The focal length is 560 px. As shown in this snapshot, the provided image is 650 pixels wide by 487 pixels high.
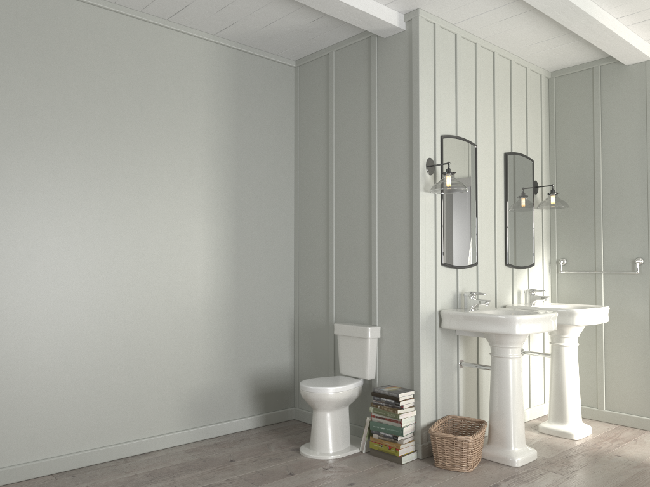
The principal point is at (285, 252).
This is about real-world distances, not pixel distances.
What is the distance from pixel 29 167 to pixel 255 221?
158 centimetres

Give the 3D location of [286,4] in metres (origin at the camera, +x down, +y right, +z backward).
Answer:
(-1.52, 0.01, -3.44)

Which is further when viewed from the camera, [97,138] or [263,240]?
[263,240]

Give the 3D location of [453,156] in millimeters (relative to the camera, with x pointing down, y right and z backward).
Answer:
(-631, 1103, -3685)

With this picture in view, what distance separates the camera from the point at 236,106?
4024 millimetres

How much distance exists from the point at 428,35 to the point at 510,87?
103 cm

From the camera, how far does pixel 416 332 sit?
11.3ft

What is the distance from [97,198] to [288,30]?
1.71 meters

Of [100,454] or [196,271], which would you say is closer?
[100,454]

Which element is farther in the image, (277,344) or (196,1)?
(277,344)

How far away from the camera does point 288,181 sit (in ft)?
14.2

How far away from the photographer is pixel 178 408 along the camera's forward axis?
3.67 meters

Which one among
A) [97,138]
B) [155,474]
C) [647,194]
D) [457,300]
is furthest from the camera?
[647,194]

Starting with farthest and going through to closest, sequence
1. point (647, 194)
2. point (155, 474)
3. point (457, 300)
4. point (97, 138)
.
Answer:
point (647, 194), point (457, 300), point (97, 138), point (155, 474)

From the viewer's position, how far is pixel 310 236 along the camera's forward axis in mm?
4221

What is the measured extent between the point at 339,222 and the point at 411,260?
67 cm

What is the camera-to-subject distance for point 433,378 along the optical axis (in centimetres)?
352

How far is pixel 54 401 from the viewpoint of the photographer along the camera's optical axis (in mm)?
3167

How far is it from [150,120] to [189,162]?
37 cm

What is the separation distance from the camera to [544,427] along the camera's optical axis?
3953mm

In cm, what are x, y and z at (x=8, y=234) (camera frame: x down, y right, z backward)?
(-9, -150, -303)

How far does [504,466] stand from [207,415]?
6.23 ft

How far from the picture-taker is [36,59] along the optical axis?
3143mm
